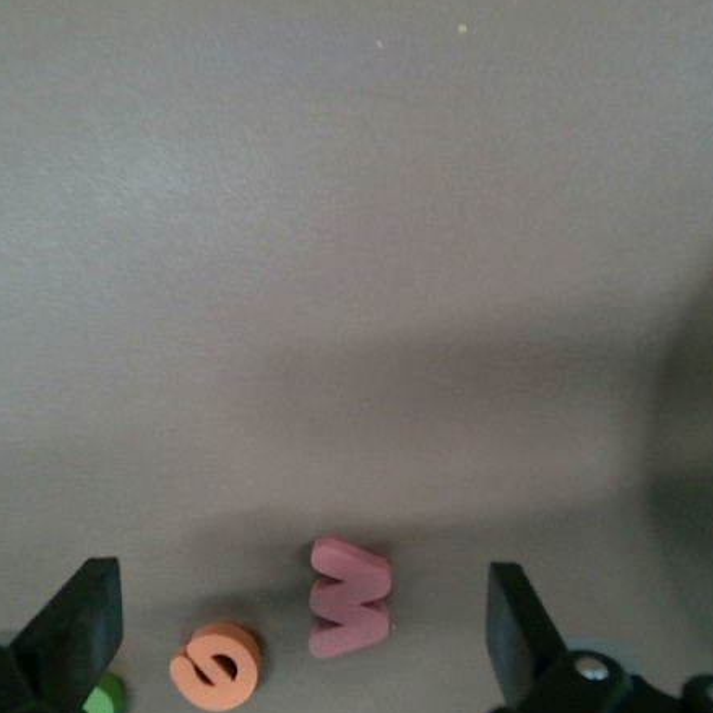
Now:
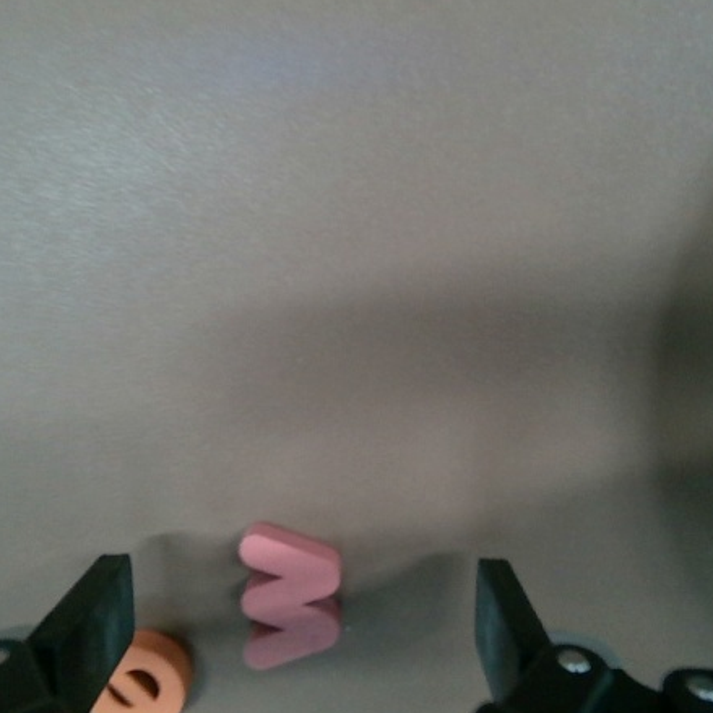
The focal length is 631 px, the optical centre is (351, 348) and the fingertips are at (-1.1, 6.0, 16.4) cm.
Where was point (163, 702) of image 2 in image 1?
[239, 682]
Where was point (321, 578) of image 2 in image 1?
[376, 583]
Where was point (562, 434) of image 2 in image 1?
[573, 457]
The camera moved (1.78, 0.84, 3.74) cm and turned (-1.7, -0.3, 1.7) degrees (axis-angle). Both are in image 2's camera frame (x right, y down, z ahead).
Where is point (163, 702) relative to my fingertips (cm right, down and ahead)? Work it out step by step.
Same point in image 1: (239, 682)
Lens distortion: small
Corrected for the turn = (239, 682) rotated by (1.7, 0.3, -1.7) degrees = (254, 661)
Shift in x = 254 - 163 = 91 px
Pixels from centre = 254 - 351 = -97 px
Depth = (focal length · move right - pixels from centre · move ahead) / shift = (631 · 1.78 - (-97) · 3.74) / 91 = (1123.18 - (-362.78)) / 91 = 1485.96 / 91 = 16.3 cm
Right of the camera ≈ -4.9 cm
Down from the camera ≈ 9.3 cm
From the fingertips = (right, down, depth) - fingertips = (-4.9, 9.3, 16.3) - (-1.1, 6.0, 16.4) = (-3.8, 3.3, -0.1) cm
Between the fingers? no
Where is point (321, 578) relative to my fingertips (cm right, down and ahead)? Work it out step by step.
Same point in image 1: (376, 583)
Lens distortion: small
Corrected for the turn = (376, 583) rotated by (1.7, 0.3, -1.7) degrees = (386, 561)
Shift in x = 386 - 321 = 65 px
Pixels from centre = 386 - 351 = 35 px
Depth = (focal length · move right - pixels from centre · move ahead) / shift = (631 · 1.78 - 35 · 3.74) / 65 = (1123.18 - 130.9) / 65 = 992.28 / 65 = 15.3 cm
Right of the camera = (x - centre x) · depth / focal length = (321 - 351) · 15.3 / 631 = -0.7 cm
Down from the camera = (y - centre y) · depth / focal length = (578 - 348) · 15.3 / 631 = 5.6 cm
From the fingertips = (right, down, depth) - fingertips = (-0.7, 5.6, 15.3) - (-1.1, 6.0, 16.4) = (0.4, -0.4, -1.1) cm
Between the fingers? yes
